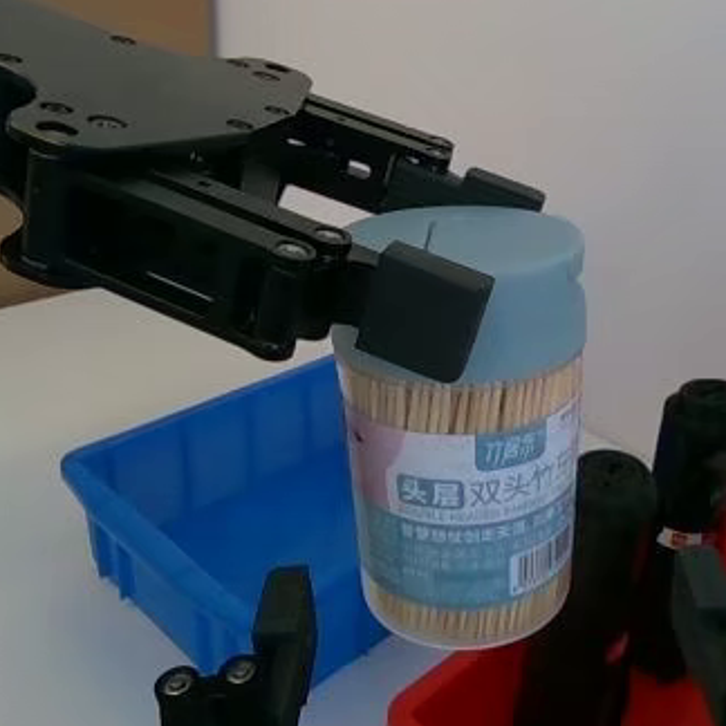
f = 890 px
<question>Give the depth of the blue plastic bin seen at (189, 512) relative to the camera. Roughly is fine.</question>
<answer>about 0.54 metres</answer>
